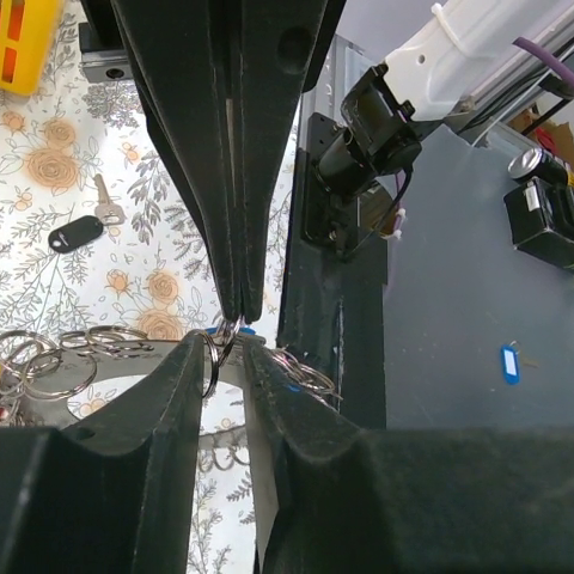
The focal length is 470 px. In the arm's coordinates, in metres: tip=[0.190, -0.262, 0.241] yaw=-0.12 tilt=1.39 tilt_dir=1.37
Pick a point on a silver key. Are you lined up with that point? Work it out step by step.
Silver key: pixel (109, 212)
Going straight down, the gripper lands at: (93, 455)
Error right in the image: about -0.016 m (as if seen from straight overhead; perspective puts the point's pixel right of the landing spot)
Error up in the image: about 0.202 m
Image right, in the arm's axes = (cos(yaw), sin(yaw)) = (cos(-0.12), sin(-0.12)) = (0.993, -0.120)
Image up, in the arm's axes = (-sin(yaw), cos(yaw)) = (0.120, 0.993)
Move = error right * image right + error up * image up = -0.016 * (0.993, -0.120) + 0.202 * (0.120, 0.993) = (0.008, 0.203) m
Goal = tip + move = (0.190, -0.262) + (0.008, 0.203) = (0.198, -0.059) m
Length of the move = sqrt(0.008^2 + 0.203^2) = 0.203 m
Lined up (within 0.02 m)? 0.203 >= 0.02, so no
